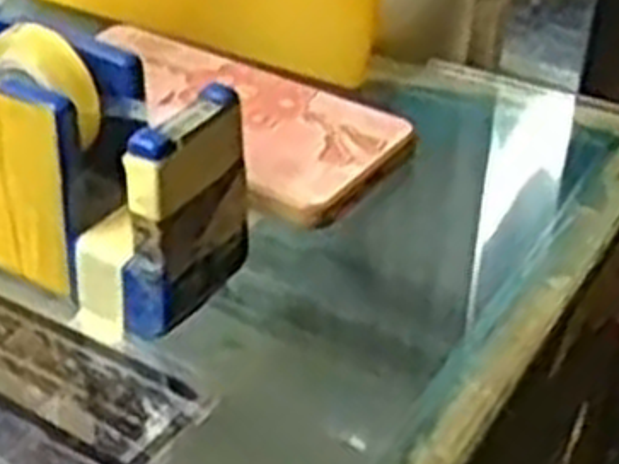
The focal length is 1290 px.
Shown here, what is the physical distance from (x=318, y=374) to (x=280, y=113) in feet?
0.623

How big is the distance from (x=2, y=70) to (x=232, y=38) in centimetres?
21.1

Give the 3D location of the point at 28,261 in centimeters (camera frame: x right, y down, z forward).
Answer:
(-10.1, 1.1, 45.5)

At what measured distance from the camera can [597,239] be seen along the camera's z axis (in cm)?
50.1

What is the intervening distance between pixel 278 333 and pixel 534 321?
24.9 cm

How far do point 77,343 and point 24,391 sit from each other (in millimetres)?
29

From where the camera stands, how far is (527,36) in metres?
0.610

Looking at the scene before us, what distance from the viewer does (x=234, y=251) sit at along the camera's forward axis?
17.60 inches

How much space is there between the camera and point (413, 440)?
41.3 centimetres

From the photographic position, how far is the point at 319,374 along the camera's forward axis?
690mm

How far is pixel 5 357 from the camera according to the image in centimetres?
42.6

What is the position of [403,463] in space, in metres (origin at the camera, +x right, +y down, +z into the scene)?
(0.028, 0.071, 0.404)

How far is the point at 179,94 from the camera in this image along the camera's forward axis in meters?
0.559

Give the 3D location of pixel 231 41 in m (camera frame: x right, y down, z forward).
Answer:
(-0.038, -0.091, 0.624)

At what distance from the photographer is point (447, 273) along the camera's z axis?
72.5cm

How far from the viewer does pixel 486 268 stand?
0.675 meters
